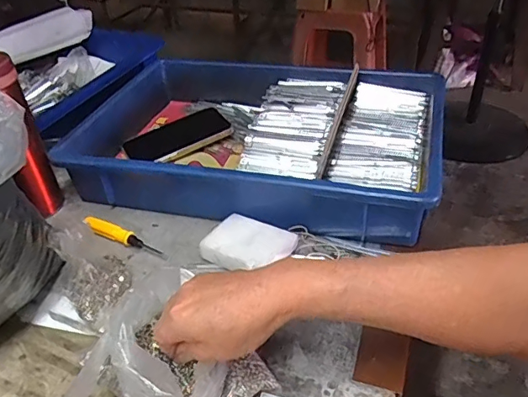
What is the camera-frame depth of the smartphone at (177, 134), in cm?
67.3
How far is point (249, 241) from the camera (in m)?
0.48
